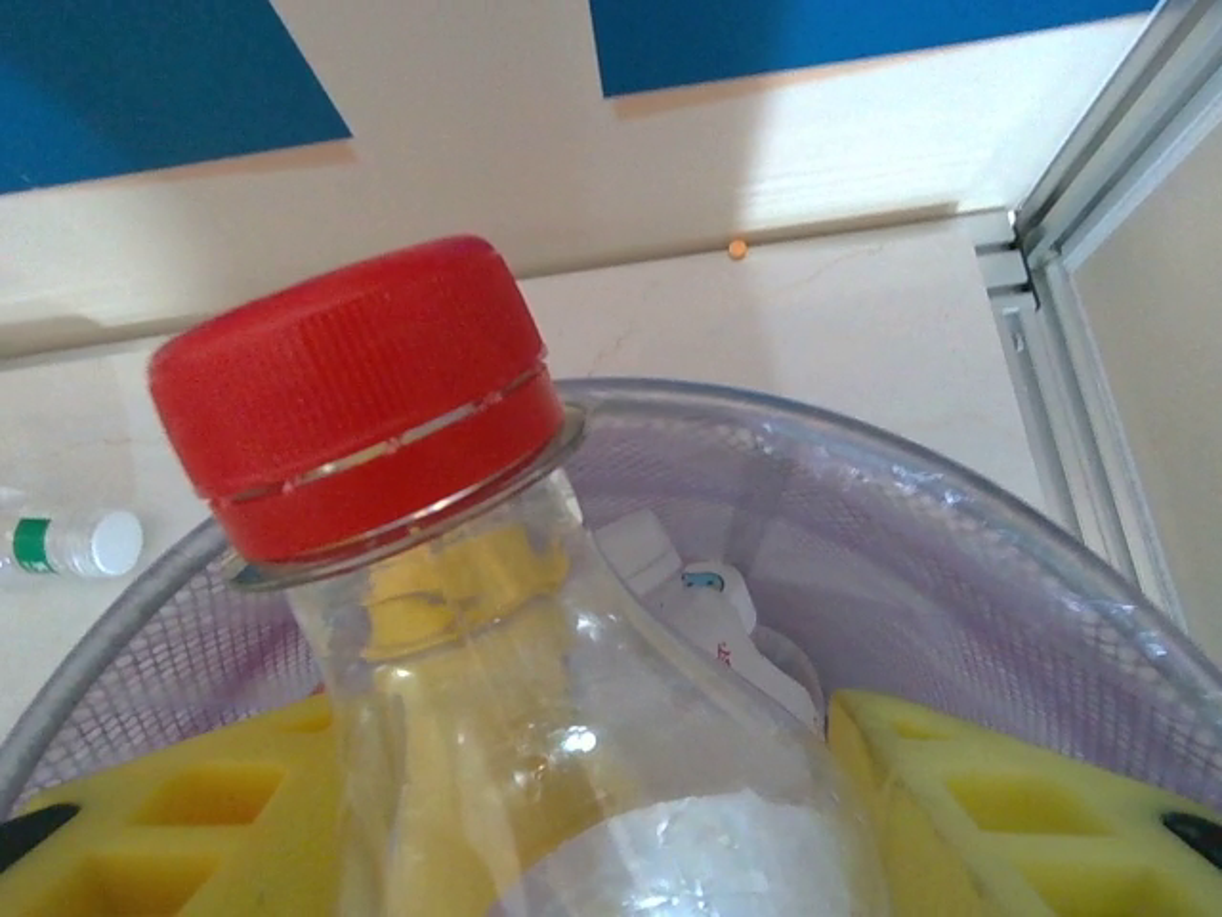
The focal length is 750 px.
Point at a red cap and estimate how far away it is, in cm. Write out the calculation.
Pixel: (354, 390)
Edge pixels: (186, 472), (538, 335)
Apparent size = sqrt((538 - 186)^2 + (472 - 335)^2) = 378 px
True size: about 3.3 cm
Distance from the camera = focal length * true size / apparent size = 750 * 3.3 / 378 = 6.5 cm
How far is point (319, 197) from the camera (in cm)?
40.3
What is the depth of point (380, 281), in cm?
6.2
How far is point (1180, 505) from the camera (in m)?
0.398
